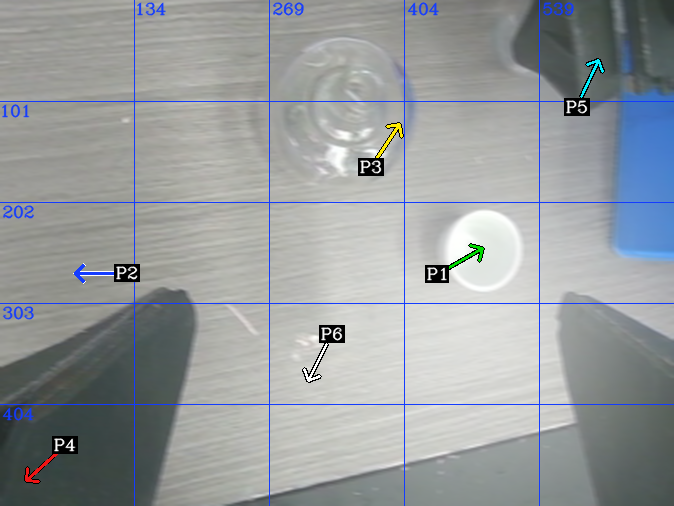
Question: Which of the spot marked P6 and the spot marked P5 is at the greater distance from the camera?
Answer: The spot marked P6.

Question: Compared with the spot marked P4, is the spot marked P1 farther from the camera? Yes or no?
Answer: Yes.

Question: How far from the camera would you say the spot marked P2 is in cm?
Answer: 34.7 cm.

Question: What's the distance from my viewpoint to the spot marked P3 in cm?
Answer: 33.0 cm.

